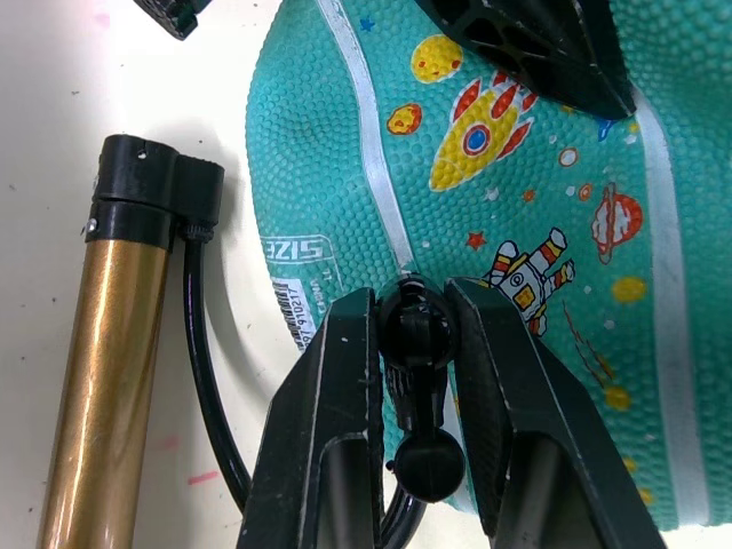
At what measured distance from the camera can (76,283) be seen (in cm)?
18.1

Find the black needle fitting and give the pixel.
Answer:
[419, 343]

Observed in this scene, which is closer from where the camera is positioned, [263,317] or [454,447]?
[454,447]

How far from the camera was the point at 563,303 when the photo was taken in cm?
10.3

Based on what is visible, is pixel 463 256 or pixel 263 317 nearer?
pixel 463 256

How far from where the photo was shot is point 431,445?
8.9 centimetres

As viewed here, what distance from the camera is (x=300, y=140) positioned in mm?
118

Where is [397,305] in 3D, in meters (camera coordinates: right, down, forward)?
(0.006, 0.007, 0.095)

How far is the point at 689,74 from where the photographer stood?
82 millimetres

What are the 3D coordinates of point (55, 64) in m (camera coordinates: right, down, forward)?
(-0.134, -0.089, 0.189)

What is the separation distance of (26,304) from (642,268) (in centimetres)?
21.1

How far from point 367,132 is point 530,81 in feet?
0.127

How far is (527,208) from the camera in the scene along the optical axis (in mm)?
107

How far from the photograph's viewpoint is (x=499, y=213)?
108 mm

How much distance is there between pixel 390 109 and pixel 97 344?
5.03 inches

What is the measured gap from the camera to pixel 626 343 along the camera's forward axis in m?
0.090

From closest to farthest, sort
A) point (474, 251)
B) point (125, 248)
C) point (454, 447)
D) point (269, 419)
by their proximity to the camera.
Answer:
point (269, 419), point (454, 447), point (474, 251), point (125, 248)

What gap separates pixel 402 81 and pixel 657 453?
3.85 inches
